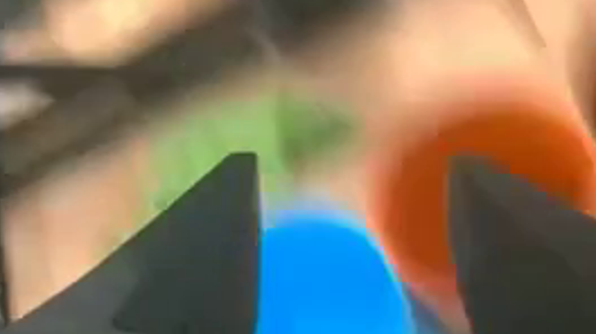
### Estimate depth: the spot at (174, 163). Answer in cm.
About 60.2 cm.

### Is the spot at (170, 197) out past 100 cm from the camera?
No.

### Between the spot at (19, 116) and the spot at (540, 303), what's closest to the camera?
The spot at (540, 303).

